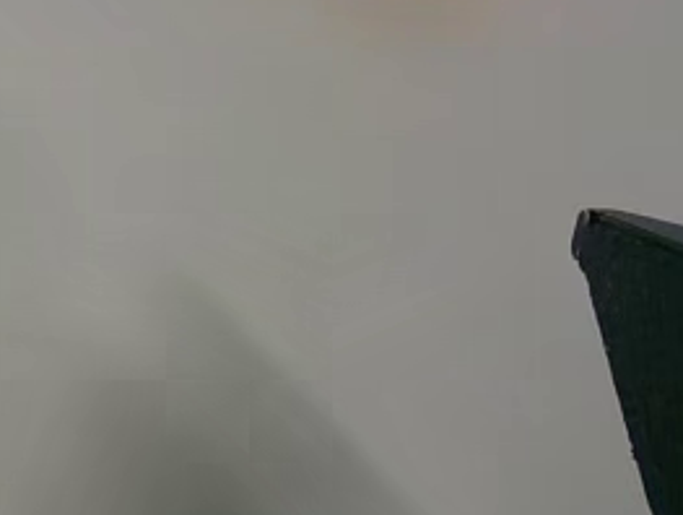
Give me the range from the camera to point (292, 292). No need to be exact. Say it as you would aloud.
Seven inches
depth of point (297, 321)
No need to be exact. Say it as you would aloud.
Six inches
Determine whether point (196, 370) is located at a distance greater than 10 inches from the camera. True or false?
False
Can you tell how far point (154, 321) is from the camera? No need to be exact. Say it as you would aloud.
Six inches
